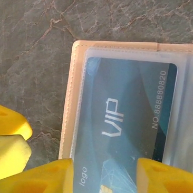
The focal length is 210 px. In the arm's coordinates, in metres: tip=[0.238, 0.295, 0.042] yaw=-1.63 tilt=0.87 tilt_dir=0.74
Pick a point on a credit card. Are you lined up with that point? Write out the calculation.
Credit card: at (118, 118)
Spot straight below the gripper: (125, 161)
Error right in the picture ~ -0.003 m
Error up in the picture ~ 0.022 m
Picture right, in the arm's axes = (cos(yaw), sin(yaw)) = (cos(-1.63), sin(-1.63)) = (-0.059, -0.998)
Picture up, in the arm's axes = (-sin(yaw), cos(yaw)) = (0.998, -0.059)
Move = error right * picture right + error up * picture up = -0.003 * (-0.059, -0.998) + 0.022 * (0.998, -0.059) = (0.022, 0.002) m
Target = tip + move = (0.238, 0.295) + (0.022, 0.002) = (0.260, 0.297) m
Distance to move = sqrt(0.022**2 + 0.002**2) = 0.022 m
Lined up (within 0.02 m)? 0.022 >= 0.02, so no
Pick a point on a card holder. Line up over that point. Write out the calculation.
Card holder: at (67, 124)
Spot straight below the gripper: (125, 161)
Error right in the picture ~ -0.054 m
Error up in the picture ~ 0.017 m
Picture right, in the arm's axes = (cos(yaw), sin(yaw)) = (cos(-1.63), sin(-1.63)) = (-0.059, -0.998)
Picture up, in the arm's axes = (-sin(yaw), cos(yaw)) = (0.998, -0.059)
Move = error right * picture right + error up * picture up = -0.054 * (-0.059, -0.998) + 0.017 * (0.998, -0.059) = (0.020, 0.053) m
Target = tip + move = (0.238, 0.295) + (0.020, 0.053) = (0.258, 0.348) m
Distance to move = sqrt(0.020**2 + 0.053**2) = 0.057 m
Already lined up (within 0.02 m)? 0.057 >= 0.02, so no
